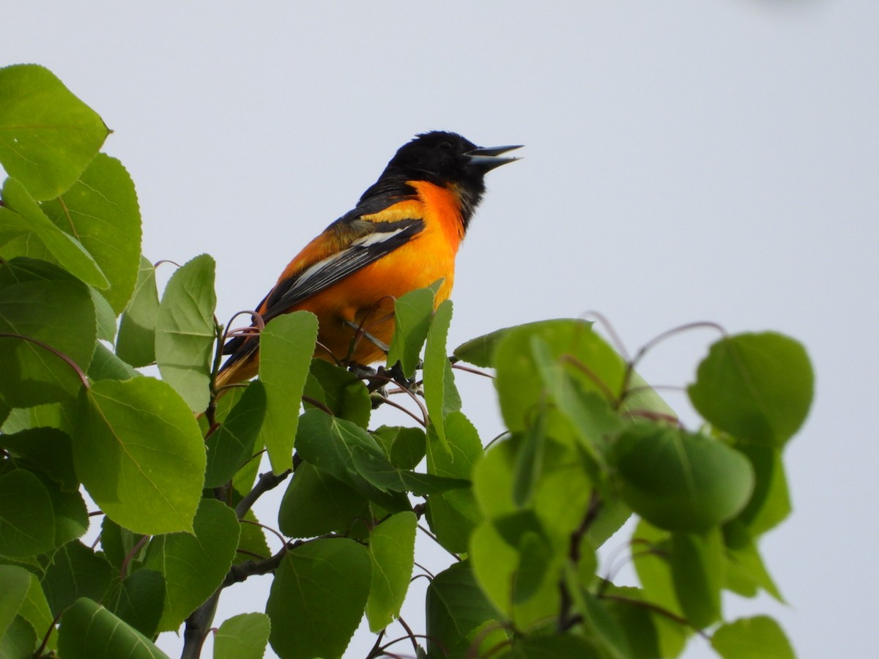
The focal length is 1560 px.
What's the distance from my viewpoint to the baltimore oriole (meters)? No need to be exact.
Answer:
0.64 metres
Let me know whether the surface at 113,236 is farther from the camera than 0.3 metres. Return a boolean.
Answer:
true
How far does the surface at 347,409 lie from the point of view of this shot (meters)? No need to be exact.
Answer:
0.42 metres
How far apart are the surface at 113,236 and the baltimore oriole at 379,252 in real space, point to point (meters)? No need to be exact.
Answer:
0.26 metres
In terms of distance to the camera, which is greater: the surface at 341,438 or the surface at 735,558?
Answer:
the surface at 341,438
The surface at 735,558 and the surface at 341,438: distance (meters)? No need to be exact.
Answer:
0.13 metres
